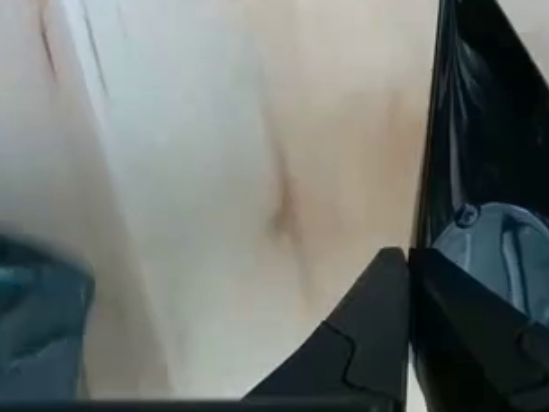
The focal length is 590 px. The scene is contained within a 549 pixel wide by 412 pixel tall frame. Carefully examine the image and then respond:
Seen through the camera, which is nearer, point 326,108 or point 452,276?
point 452,276

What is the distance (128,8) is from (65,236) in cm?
6.4

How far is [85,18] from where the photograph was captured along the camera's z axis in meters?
0.16

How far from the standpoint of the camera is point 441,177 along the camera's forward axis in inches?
4.37

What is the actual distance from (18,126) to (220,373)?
0.09 meters

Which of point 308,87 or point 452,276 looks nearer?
point 452,276

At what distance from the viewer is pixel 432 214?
0.364ft

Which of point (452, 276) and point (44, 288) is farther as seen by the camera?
point (44, 288)

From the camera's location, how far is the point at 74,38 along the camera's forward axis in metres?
0.16

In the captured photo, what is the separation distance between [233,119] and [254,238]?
3.2 cm

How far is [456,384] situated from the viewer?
7.4cm

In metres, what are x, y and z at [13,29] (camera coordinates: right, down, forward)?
(-0.069, -0.047, 0.166)

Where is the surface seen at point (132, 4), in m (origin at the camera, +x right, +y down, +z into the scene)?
(-0.036, -0.053, 0.158)

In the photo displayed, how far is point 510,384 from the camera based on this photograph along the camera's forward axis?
0.06 meters

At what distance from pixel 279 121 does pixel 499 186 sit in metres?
0.06

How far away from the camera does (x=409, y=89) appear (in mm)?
146

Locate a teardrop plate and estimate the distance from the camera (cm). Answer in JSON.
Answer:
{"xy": [513, 200], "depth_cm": 11.3}

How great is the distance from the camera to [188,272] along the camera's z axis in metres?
0.17
